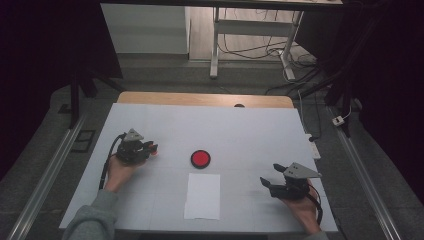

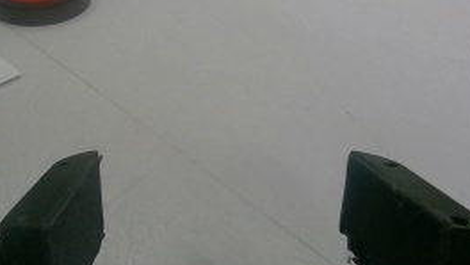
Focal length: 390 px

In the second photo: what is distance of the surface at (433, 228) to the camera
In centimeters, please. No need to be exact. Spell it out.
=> Seven centimetres.
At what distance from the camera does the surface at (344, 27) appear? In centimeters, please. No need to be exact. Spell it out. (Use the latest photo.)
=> Twenty-eight centimetres.
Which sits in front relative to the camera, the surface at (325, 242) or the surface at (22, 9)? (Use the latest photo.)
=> The surface at (325, 242).
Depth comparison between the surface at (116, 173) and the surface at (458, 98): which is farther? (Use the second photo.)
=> The surface at (458, 98).
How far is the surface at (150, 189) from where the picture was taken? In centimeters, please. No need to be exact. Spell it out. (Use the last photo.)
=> Sixteen centimetres.
